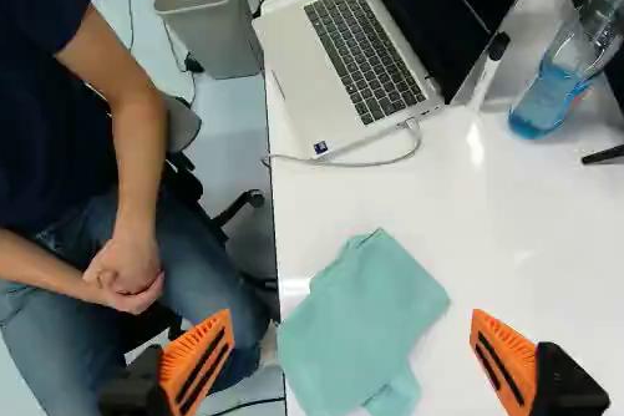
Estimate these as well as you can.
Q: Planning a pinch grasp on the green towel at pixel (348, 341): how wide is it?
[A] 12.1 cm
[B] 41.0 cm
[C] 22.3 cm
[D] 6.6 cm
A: [C]
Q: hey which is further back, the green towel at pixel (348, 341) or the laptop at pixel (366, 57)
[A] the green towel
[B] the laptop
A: [B]
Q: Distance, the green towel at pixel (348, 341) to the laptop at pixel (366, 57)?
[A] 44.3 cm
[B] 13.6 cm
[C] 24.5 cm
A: [A]
